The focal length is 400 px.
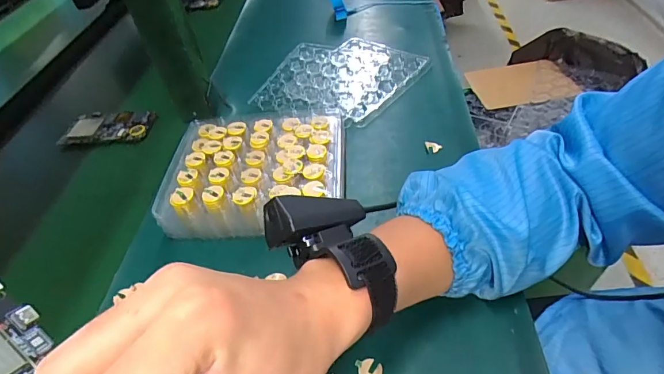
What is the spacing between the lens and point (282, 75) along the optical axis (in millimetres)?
563

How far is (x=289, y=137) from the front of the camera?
40.9 centimetres

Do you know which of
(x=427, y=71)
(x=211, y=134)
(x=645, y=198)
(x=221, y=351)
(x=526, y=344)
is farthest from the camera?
(x=427, y=71)

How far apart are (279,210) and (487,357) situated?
7.24 inches

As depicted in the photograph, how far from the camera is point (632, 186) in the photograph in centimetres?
26.7

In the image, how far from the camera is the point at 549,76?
2.260ft

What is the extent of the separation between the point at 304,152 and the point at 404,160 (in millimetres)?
115

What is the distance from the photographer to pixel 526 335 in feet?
0.985

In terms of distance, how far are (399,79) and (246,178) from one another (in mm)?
287

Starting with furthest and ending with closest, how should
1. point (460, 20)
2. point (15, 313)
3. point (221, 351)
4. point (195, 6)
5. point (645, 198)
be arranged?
point (460, 20), point (195, 6), point (645, 198), point (15, 313), point (221, 351)

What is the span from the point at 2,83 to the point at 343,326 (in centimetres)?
129.0

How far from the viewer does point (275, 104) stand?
50.8 cm

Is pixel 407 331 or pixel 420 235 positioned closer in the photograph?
pixel 420 235

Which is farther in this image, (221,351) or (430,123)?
(430,123)

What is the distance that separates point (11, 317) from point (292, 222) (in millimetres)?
144

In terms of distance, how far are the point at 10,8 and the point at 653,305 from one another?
50.20 inches

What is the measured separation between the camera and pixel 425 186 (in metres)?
0.296

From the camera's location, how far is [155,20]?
15.69 inches

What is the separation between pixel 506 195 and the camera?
0.962ft

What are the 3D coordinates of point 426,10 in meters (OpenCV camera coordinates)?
(0.166, -0.312, 0.710)

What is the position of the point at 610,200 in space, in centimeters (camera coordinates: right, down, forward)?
(19.3, 0.9, 27.9)

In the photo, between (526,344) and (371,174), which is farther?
(371,174)

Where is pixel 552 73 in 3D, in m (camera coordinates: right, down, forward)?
(0.383, -0.197, 0.698)
